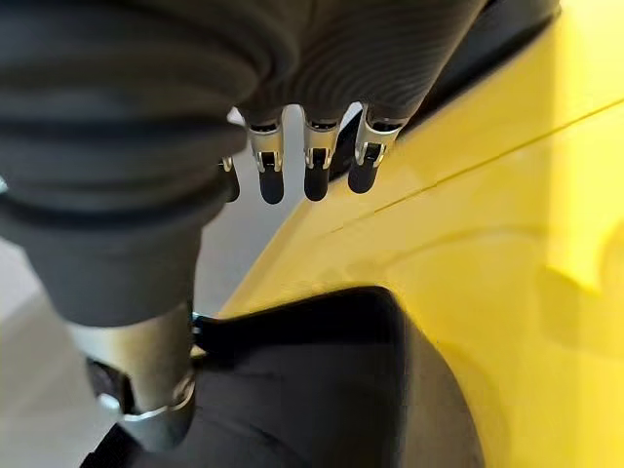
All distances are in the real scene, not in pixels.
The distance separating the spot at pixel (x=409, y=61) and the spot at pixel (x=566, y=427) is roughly 16cm.
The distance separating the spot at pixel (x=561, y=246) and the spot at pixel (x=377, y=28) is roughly 17cm.
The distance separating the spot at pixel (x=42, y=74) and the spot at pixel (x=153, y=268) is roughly 3cm.
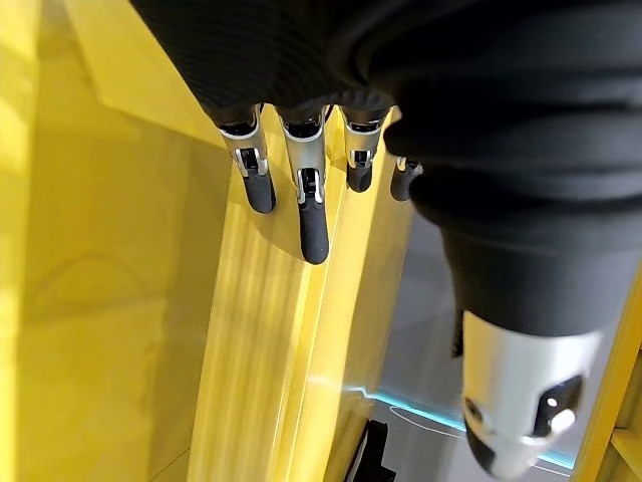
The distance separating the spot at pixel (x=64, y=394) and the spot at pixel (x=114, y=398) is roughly 6cm.
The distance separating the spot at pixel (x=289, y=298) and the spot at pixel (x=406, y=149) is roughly 12cm.
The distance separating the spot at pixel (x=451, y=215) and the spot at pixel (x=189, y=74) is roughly 7cm.
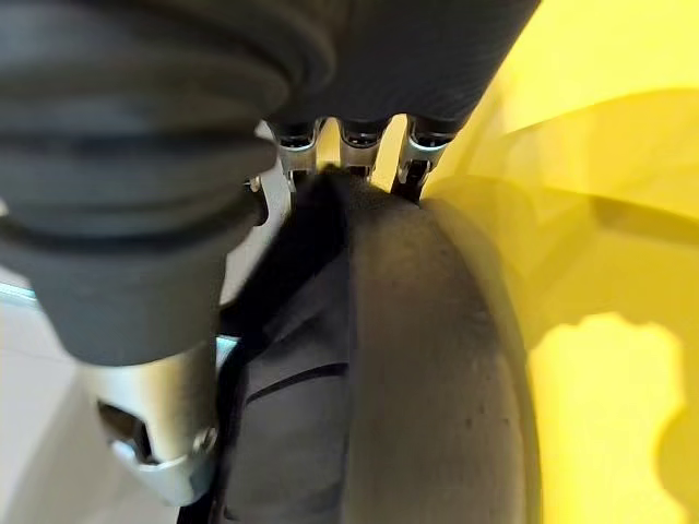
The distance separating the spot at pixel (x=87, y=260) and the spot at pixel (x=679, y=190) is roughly 24cm.
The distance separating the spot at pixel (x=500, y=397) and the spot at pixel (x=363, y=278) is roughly 6cm.
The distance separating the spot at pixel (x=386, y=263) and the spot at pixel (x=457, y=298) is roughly 3cm.
